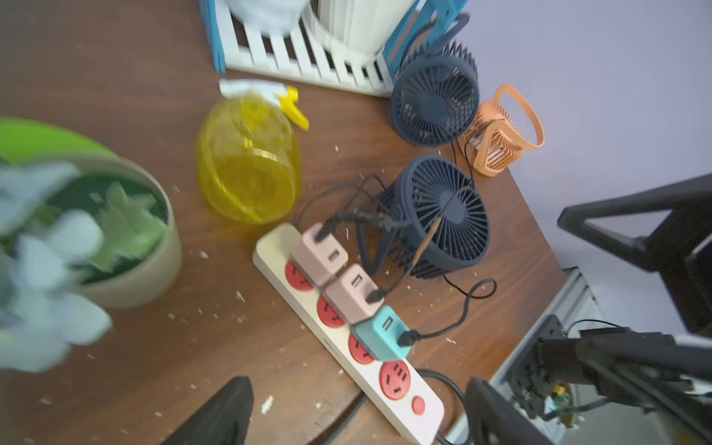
the teal adapter @ 381,333 forward offset from the jaw tips along the approach axis - 3.7 in.
left/right shift for the teal adapter @ 381,333 - Right: 0.8 in.
